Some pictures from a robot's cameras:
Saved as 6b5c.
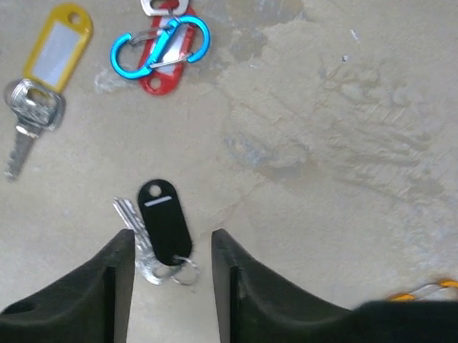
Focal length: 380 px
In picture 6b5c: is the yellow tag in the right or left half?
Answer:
Left
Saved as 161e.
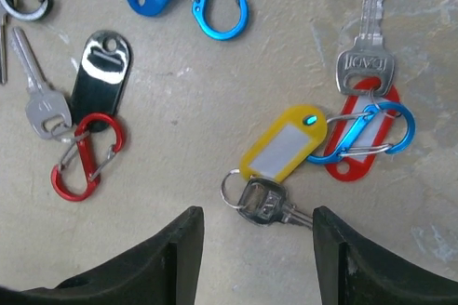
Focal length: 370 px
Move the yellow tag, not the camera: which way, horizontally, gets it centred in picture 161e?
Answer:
Left
